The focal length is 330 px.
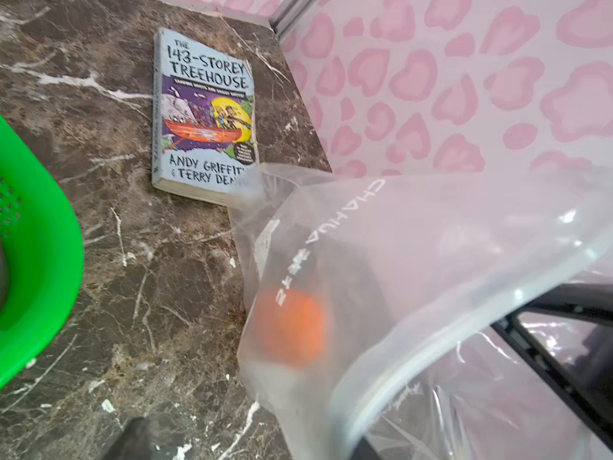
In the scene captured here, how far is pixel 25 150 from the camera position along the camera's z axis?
0.170 meters

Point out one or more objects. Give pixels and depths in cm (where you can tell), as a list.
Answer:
- paperback book (206, 114): 38.9 cm
- zipper (418, 355)

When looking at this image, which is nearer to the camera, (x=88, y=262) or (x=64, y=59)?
(x=88, y=262)

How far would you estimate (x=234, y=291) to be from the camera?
1.218ft

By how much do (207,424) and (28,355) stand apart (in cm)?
19.8

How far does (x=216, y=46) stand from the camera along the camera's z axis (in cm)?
48.5

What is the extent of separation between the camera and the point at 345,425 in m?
0.067

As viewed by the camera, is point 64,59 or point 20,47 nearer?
point 20,47

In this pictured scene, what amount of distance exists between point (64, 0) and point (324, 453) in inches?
17.90

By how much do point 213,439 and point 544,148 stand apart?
1.824 feet

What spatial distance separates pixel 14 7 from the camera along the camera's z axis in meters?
0.279

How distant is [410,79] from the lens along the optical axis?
60.2cm

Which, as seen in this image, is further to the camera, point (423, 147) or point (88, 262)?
point (423, 147)

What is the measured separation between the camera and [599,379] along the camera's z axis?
0.176 m

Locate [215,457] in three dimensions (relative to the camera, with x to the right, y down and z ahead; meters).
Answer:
(-0.087, 0.202, 0.295)

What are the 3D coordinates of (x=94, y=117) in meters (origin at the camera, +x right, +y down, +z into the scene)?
(-0.214, -0.107, 0.305)

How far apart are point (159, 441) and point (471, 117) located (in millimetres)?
584

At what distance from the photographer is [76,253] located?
17.5 centimetres
